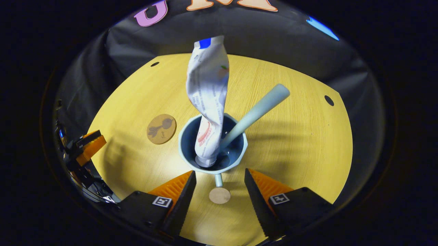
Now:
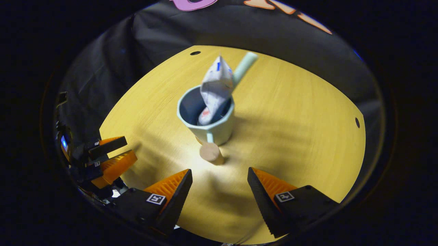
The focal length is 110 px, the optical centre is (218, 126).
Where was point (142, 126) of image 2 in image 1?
[124, 137]
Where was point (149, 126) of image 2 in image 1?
[129, 136]
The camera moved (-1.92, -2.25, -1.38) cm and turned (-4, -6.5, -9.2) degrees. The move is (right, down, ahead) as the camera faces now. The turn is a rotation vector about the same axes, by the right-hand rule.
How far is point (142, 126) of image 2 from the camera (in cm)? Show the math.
Same point in image 1: (124, 137)
Lens distortion: too large to triangulate
Depth by eye ~ 27.3 cm
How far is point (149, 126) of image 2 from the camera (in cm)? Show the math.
Same point in image 1: (129, 136)
Lens distortion: too large to triangulate
Depth by eye ~ 27.0 cm
